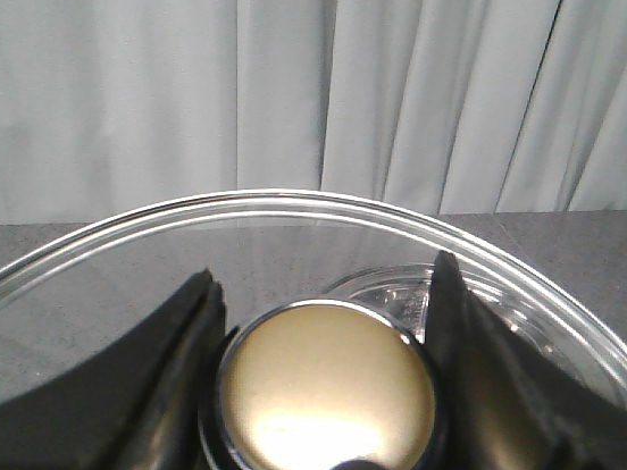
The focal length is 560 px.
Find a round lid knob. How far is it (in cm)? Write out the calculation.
Pixel: (325, 385)
Edges: (221, 405), (432, 380)
Size in the image = sqrt((432 - 221)^2 + (405 - 380)^2) = 212 px
True size ≈ 3.7 cm
Depth = focal length * true size / size in the image = 560 * 3.7 / 212 = 9.8 cm
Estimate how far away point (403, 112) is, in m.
0.748
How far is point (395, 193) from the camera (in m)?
0.822
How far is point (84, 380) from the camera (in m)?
0.075
